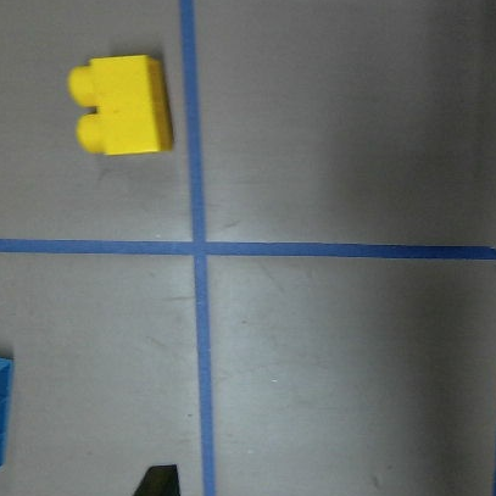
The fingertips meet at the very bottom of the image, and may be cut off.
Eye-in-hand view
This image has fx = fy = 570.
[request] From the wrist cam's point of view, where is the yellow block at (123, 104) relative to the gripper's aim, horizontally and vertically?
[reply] 13.8cm to the left and 14.2cm up, roughly.
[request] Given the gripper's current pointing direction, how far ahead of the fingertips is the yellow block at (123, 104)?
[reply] Looks like 22.7cm.
